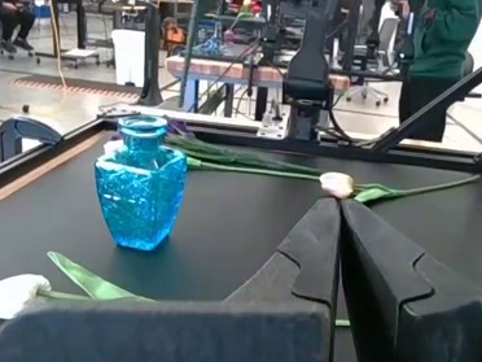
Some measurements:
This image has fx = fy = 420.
> Next: overall length of the blue vase. Answer in mm. Roughly is fine. Digits only.
133
> hey which is further back, the white tulip near (3, 299) or the blue vase
blue vase
> Teleop here, how wide is the blue vase so I can set the jaws in mm? Roughly is fine. Digits only.
81
